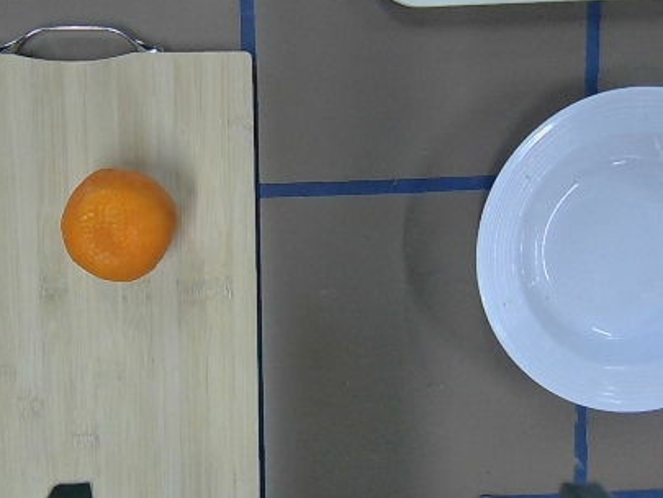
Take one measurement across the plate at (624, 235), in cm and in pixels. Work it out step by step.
Actual size: about 22.1 cm
Edge pixels: (622, 89), (622, 410)
Apparent size = 410 - 89 = 321 px
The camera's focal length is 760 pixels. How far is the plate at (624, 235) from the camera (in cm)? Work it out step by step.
Depth = focal length * actual size / apparent size = 760 * 22.1 / 321 = 52.3 cm
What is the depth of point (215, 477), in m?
0.550
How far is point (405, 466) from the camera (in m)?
0.563
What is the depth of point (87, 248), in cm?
45.9
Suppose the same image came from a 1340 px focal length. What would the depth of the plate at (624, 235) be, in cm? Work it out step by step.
Depth = focal length * actual size / apparent size = 1340 * 22.1 / 321 = 92.3 cm
